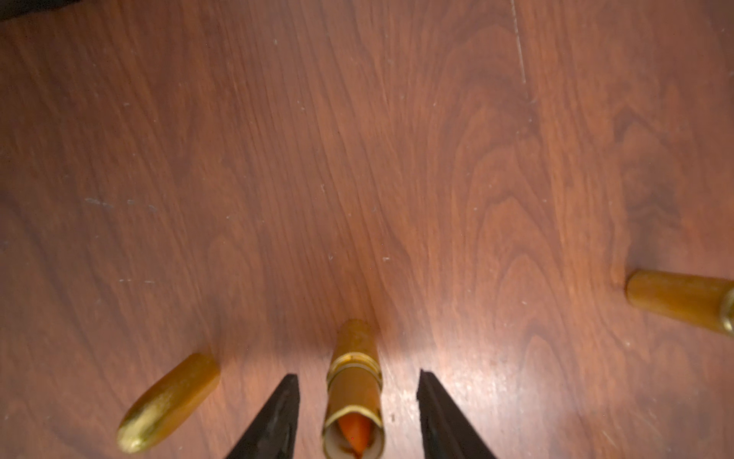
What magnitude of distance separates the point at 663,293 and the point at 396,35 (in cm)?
15.8

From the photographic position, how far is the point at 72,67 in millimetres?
120

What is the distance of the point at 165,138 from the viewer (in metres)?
0.121

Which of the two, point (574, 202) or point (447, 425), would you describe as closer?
point (447, 425)

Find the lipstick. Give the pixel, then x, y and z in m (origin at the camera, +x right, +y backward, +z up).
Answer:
(353, 397), at (-0.002, -0.072, -0.042)

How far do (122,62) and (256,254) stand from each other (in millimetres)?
104

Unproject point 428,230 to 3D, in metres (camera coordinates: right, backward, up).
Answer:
(0.032, -0.122, 0.002)

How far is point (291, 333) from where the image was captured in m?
0.124

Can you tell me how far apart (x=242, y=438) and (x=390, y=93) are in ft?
0.428

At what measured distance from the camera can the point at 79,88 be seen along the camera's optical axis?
4.75 inches

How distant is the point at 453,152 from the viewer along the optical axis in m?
0.121

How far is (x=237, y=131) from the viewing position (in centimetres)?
12.1

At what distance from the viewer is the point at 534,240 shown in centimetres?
12.3

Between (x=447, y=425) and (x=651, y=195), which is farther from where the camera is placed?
(x=651, y=195)

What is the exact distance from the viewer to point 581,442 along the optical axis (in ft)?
0.417

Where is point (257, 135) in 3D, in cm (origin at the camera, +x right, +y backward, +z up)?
(-4.9, -12.1, 4.4)

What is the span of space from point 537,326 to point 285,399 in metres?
0.118
